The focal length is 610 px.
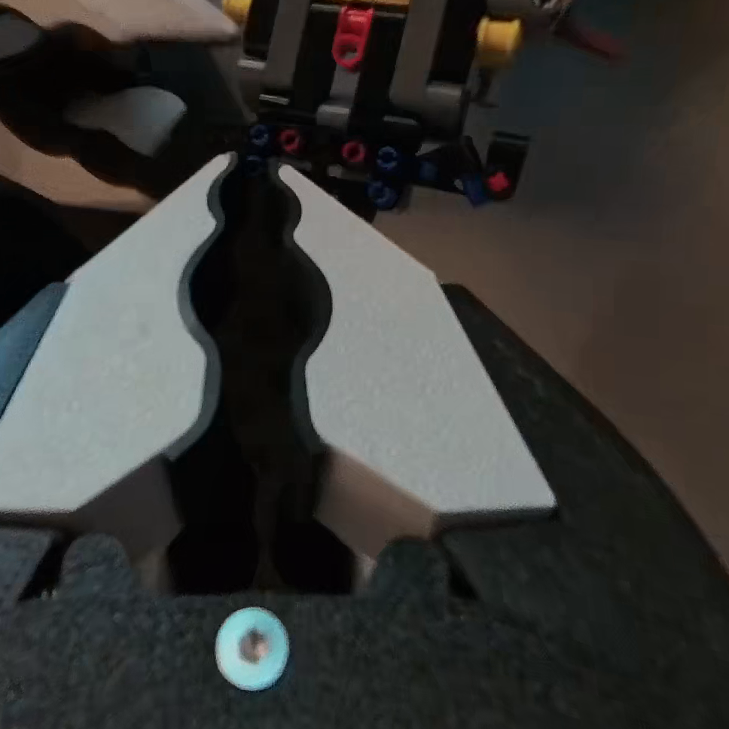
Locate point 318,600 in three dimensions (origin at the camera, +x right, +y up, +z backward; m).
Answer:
(-0.005, -0.019, -0.059)

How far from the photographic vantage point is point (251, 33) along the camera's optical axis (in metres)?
0.129

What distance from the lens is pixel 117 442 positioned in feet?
0.231

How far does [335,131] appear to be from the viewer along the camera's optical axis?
0.439ft

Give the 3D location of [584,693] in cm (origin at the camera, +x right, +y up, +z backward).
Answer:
(1.6, -2.4, -5.7)

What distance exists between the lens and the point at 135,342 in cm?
8.2

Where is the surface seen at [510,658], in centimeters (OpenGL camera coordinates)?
(1.1, -2.2, -5.8)

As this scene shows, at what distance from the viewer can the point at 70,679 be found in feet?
0.168

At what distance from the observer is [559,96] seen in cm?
18.1

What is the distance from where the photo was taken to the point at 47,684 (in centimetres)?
5.1

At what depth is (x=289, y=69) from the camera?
0.129 m

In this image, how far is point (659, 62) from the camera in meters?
0.167
